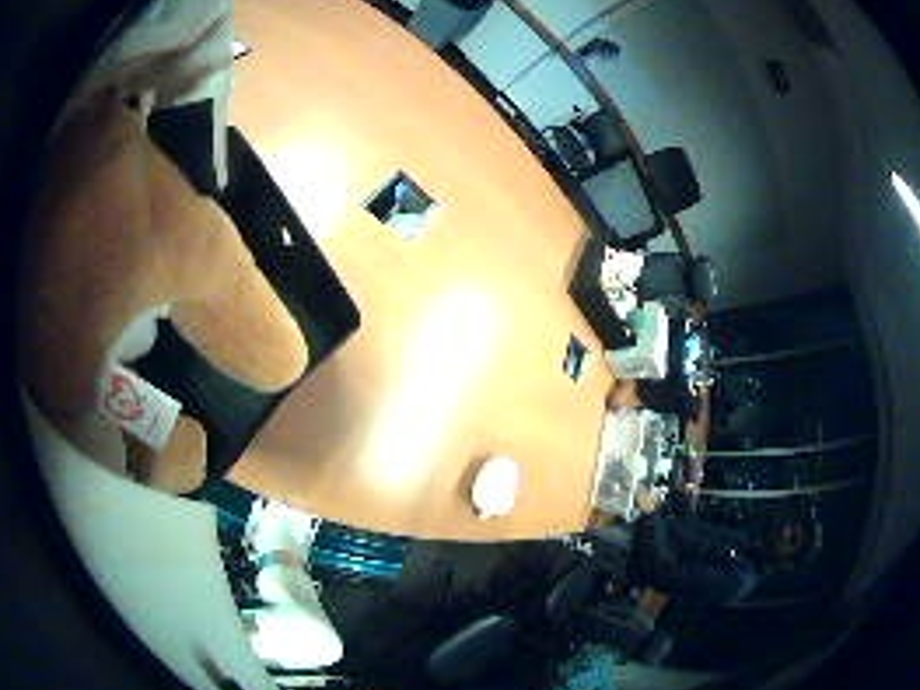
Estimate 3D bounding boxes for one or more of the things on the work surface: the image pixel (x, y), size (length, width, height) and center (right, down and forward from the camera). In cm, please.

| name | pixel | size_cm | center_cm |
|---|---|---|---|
| white round object | [494, 488] | [13.7, 10.3, 10.1] | [6.5, 34.3, 60.7] |

